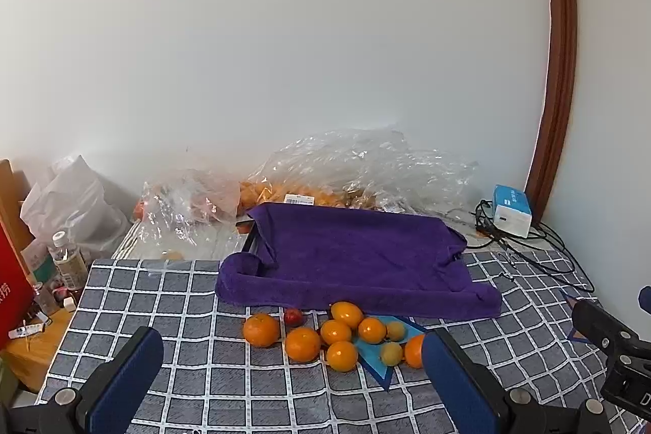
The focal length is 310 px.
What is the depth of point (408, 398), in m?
0.282
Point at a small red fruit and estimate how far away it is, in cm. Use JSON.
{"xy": [293, 317], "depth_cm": 36.2}
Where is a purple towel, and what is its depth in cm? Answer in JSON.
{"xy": [316, 258], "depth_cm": 47.5}
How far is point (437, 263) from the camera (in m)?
0.444
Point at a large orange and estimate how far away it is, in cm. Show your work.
Position in the image: (302, 343)
Endpoints: (284, 345), (320, 345)
Size in the image = 320 - 284 = 36 px
True size ~ 3.9 cm
Depth = focal length * true size / size in the image = 310 * 3.9 / 36 = 33.6 cm
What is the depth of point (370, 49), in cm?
52.1
